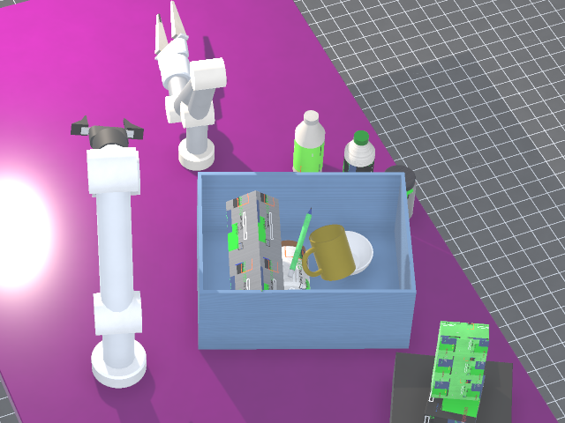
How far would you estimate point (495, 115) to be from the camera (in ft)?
18.074

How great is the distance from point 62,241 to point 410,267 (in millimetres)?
710

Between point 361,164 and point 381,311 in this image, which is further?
point 361,164

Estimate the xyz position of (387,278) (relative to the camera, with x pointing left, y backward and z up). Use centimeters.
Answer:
(-20.6, -428.3, -13.0)

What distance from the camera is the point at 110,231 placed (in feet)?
12.623

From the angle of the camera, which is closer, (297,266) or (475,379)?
(475,379)

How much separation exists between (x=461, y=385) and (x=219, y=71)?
753 millimetres

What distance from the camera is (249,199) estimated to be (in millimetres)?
4112

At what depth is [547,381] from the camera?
4.964 m

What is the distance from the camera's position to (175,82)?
448.8 centimetres

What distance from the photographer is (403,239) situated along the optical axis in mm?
4188

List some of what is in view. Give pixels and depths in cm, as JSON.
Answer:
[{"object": "mug", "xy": [330, 253], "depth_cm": 416.3}, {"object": "pen", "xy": [299, 243], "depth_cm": 417.4}]

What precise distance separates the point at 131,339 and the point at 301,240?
1.281 ft

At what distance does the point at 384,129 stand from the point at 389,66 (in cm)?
22.5

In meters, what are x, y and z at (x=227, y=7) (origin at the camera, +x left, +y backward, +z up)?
(0.120, -4.772, 0.445)

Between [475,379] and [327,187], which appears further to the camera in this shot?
[327,187]

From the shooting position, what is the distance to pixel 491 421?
396.6cm

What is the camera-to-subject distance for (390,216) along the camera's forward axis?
432.9 centimetres
